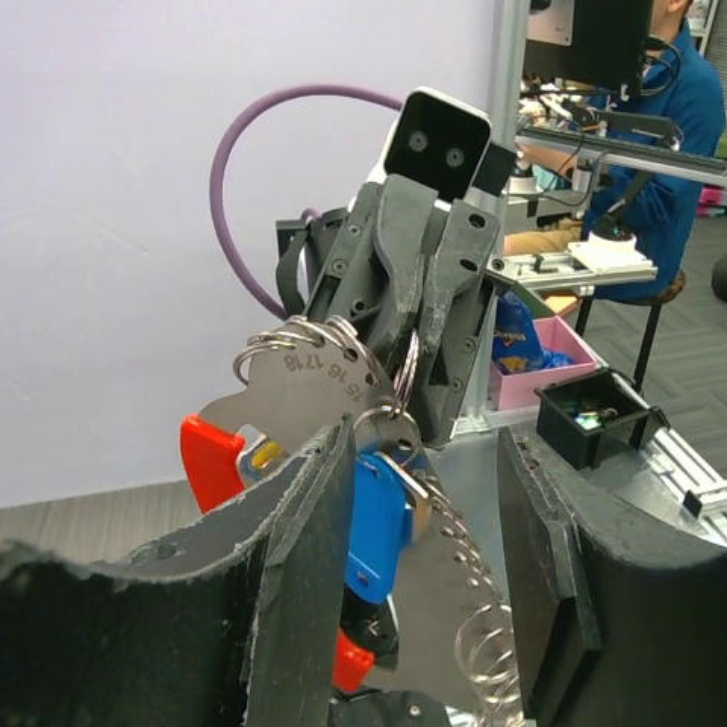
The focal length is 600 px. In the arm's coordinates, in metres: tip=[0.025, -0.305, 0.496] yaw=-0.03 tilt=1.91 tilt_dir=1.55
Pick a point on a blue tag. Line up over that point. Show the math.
Blue tag: at (382, 521)
Spot straight below the gripper: (427, 501)
Gap right in the image ≈ -0.011 m
Gap up in the image ≈ -0.008 m
Image right, in the arm's axes = (cos(yaw), sin(yaw)) = (cos(-0.03), sin(-0.03)) = (1.000, -0.030)
Image up, in the arm's axes = (-sin(yaw), cos(yaw)) = (0.030, 1.000)
Move = gap right × image right + gap up × image up = -0.011 × (1.000, -0.030) + (-0.008) × (0.030, 1.000) = (-0.011, -0.008) m
Goal = tip + move = (0.025, -0.305) + (-0.011, -0.008) = (0.014, -0.313) m
Length of the move = √((-0.011)² + (-0.008)²) = 0.014 m
Already lined up (within 0.02 m)? 0.014 < 0.02, so yes
